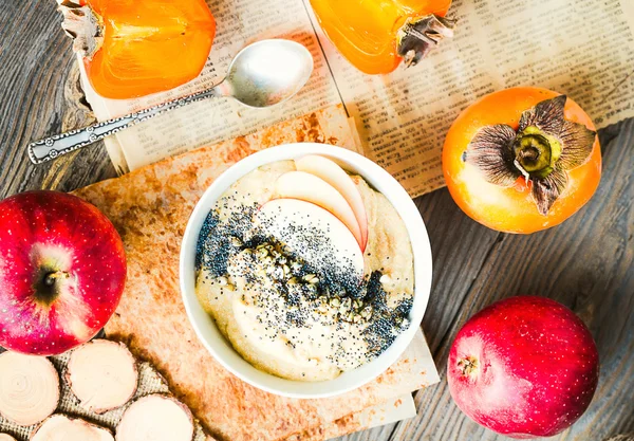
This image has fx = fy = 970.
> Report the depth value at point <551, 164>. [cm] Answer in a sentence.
Looking through the camera, point <551, 164> is about 43.7cm away.
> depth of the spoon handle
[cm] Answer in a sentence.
The distance from the camera to the spoon handle is 48.7cm.
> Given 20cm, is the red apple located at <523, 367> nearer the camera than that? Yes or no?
no
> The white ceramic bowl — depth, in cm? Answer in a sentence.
The camera is separated from the white ceramic bowl by 46.6cm.
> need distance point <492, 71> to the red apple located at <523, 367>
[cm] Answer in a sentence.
The distance from point <492, 71> to the red apple located at <523, 367> is 15.5cm.
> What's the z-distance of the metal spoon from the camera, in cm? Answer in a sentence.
The depth at the metal spoon is 49.2cm.
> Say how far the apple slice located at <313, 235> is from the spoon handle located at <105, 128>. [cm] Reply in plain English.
Straight-line distance, the apple slice located at <313, 235> to the spoon handle located at <105, 128>: 12.2cm.
